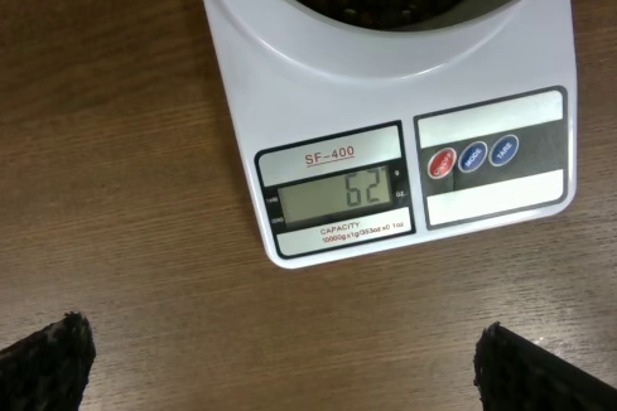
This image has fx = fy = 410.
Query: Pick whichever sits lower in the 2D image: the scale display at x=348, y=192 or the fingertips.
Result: the fingertips
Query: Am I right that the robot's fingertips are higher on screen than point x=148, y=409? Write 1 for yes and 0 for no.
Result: 1
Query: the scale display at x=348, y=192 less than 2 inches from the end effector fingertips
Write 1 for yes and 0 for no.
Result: 0
